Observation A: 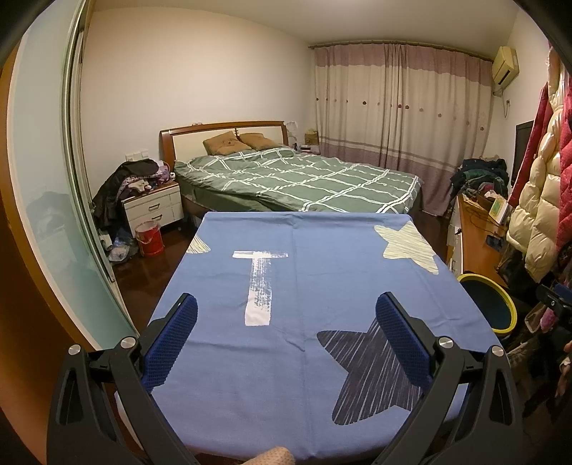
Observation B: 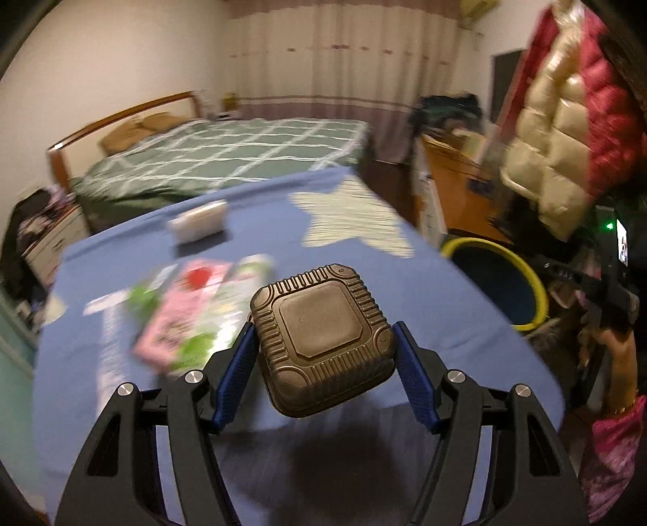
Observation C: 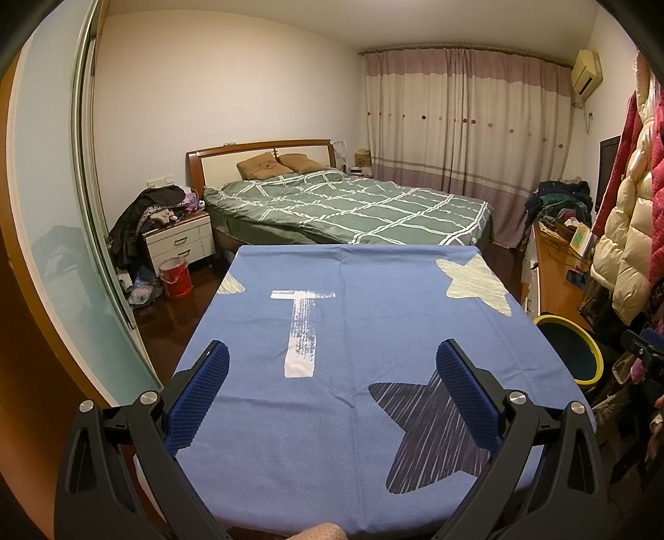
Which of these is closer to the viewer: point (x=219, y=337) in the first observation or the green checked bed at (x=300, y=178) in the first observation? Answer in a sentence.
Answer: Point (x=219, y=337) in the first observation is in front.
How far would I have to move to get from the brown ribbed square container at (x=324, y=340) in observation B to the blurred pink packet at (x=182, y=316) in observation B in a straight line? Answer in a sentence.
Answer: I'd say 14 cm.
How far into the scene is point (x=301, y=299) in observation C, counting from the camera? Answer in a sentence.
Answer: It's roughly 46 cm from the lens.
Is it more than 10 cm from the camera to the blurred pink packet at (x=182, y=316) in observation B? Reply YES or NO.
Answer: YES
